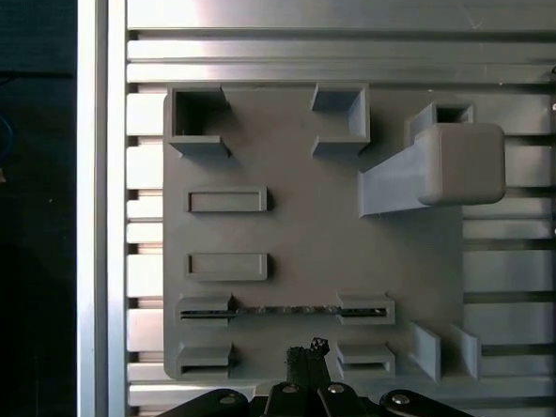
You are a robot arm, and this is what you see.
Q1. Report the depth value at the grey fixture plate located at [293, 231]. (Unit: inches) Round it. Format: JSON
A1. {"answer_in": 11}

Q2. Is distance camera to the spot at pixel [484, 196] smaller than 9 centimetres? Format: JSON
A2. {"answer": false}

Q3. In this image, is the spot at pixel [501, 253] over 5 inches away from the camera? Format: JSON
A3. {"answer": true}

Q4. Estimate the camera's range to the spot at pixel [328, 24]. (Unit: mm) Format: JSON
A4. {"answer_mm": 282}

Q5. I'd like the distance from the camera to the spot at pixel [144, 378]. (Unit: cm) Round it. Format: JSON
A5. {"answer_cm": 27}

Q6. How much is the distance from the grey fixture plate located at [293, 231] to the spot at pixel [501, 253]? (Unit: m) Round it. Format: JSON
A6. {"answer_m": 0.16}

